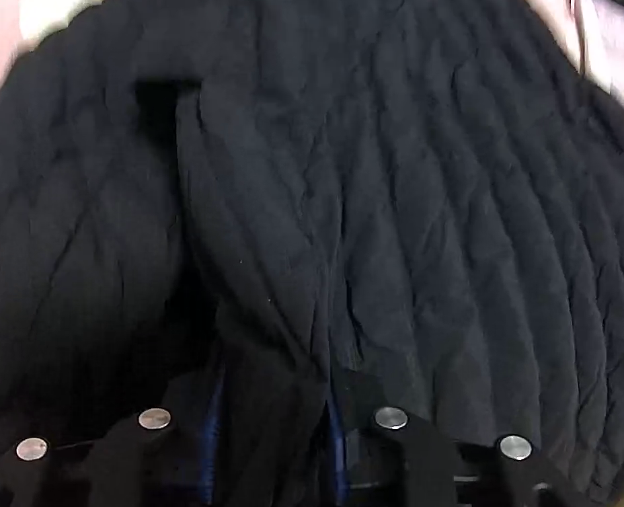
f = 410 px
Which object has the greater depth, the point at (524,66) or the black quilted jacket at (411,185)? The point at (524,66)
depth from camera for the point at (25,498) 48 millimetres
Do you think the point at (152,419) or the point at (103,319) is closer to the camera? The point at (152,419)
Please compare the point at (567,27) and the point at (541,192) and say which is nearer to the camera. The point at (541,192)
Please verify whether the lens is less than 110 millimetres from the point at (349,423). Yes
What is the true 3D distance from the point at (25,498) to the black quilted jacket at (411,185)? 190 millimetres
